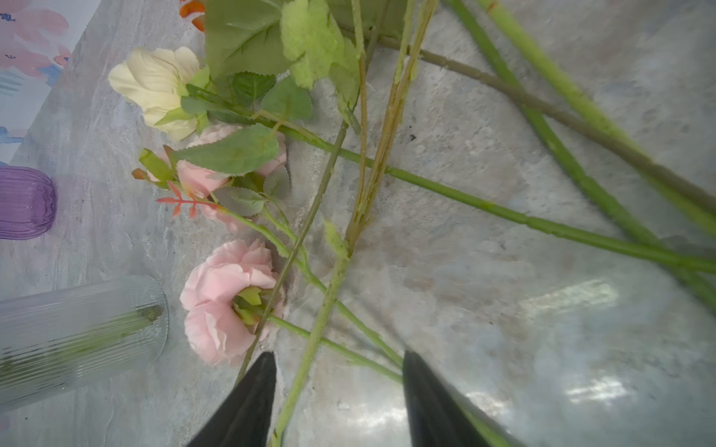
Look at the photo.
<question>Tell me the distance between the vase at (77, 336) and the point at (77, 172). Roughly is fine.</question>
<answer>11 inches</answer>
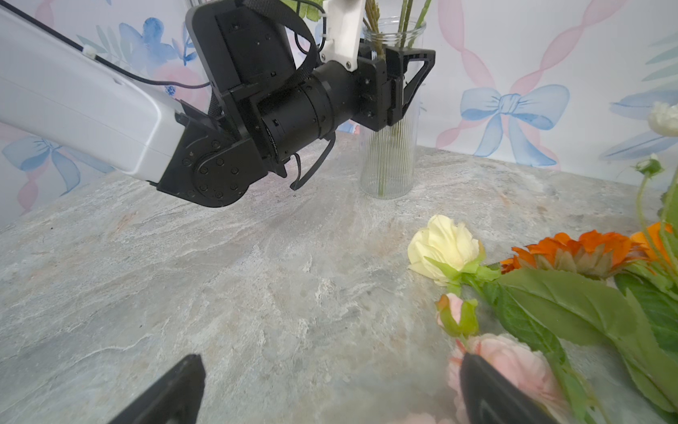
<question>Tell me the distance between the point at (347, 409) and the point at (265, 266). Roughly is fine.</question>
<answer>7 inches</answer>
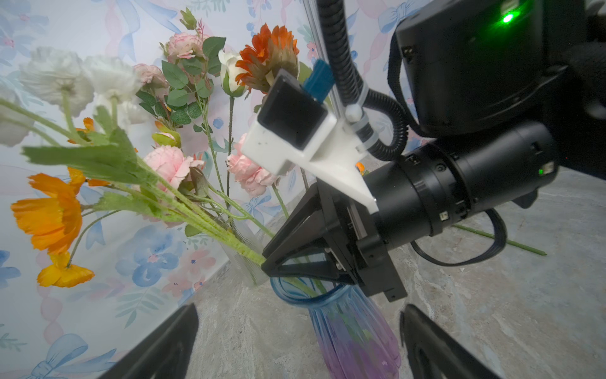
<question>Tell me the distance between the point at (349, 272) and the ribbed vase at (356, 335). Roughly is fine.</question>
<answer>5 inches</answer>
